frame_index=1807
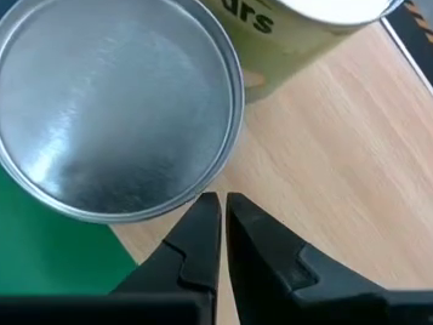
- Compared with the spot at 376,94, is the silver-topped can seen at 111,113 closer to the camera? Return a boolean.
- true
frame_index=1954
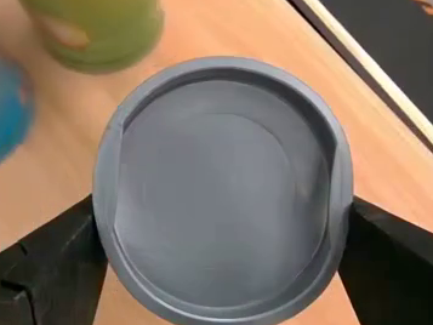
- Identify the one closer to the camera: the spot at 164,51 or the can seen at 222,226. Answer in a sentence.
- The can seen at 222,226 is nearer.
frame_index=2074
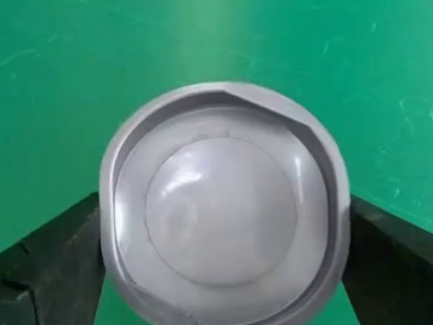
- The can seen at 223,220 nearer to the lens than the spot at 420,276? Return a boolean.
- false
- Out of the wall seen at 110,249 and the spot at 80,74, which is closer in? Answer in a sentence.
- The wall seen at 110,249 is closest.
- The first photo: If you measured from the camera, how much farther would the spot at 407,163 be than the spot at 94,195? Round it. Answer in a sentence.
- It's 12 cm farther away.
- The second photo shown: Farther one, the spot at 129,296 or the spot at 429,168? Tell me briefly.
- the spot at 429,168
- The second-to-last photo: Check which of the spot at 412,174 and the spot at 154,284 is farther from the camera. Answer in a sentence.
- The spot at 412,174 is the more distant one.
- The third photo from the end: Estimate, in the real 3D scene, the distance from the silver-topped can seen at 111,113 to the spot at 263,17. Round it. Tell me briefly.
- 5 cm or so.
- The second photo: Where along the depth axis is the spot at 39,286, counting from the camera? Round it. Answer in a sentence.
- The spot at 39,286 sits about 6 cm away.
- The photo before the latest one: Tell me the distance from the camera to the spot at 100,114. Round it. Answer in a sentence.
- The spot at 100,114 sits about 19 cm away.
